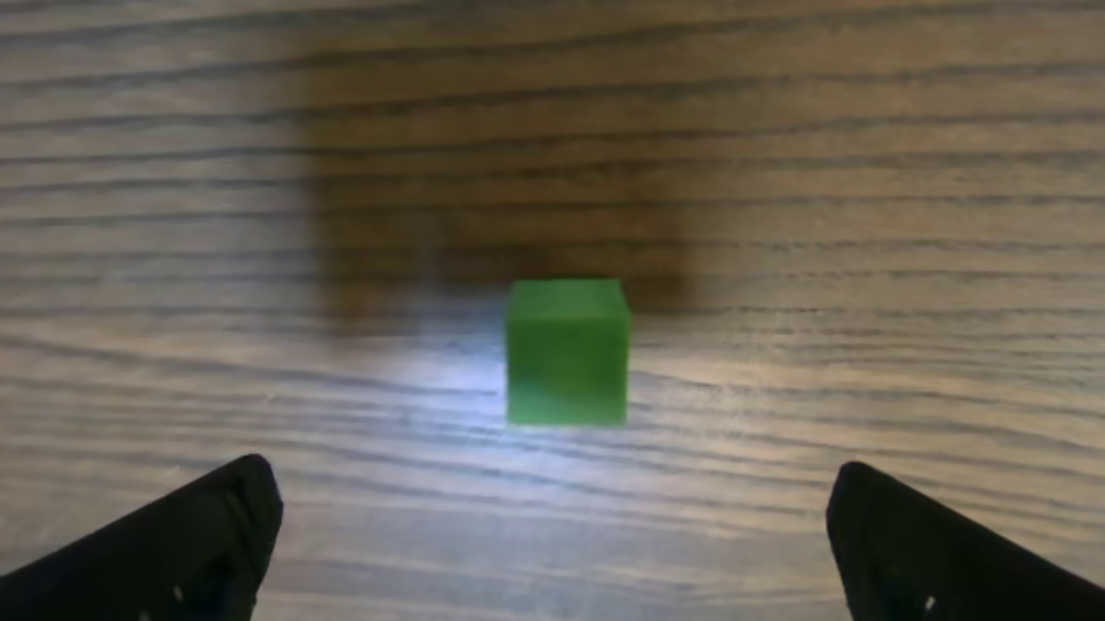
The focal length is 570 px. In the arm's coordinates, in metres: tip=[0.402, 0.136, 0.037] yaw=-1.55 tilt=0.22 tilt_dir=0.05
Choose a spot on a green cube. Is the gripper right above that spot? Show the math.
Green cube: at (567, 352)
Going straight down, the gripper lands at: (553, 423)
Error right in the image ≈ 0.002 m
Error up in the image ≈ 0.017 m
Image right, in the arm's axes = (cos(yaw), sin(yaw)) = (cos(-1.55), sin(-1.55)) = (0.021, -1.000)
Image up, in the arm's axes = (-sin(yaw), cos(yaw)) = (1.000, 0.021)
Move = error right × image right + error up × image up = 0.002 × (0.021, -1.000) + 0.017 × (1.000, 0.021) = (0.017, -0.002) m
Target = tip + move = (0.402, 0.136) + (0.017, -0.002) = (0.419, 0.134) m
Length of the move = √(0.017² + (-0.002)²) = 0.017 m
Lined up (within 0.02 m)? 0.017 < 0.02, so yes
